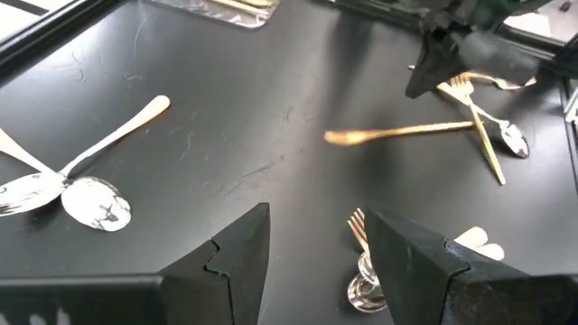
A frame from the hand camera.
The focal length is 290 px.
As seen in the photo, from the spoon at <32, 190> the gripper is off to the right.
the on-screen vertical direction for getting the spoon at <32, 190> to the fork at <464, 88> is up
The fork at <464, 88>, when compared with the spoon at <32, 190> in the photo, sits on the right.
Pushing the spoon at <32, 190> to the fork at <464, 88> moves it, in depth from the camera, farther
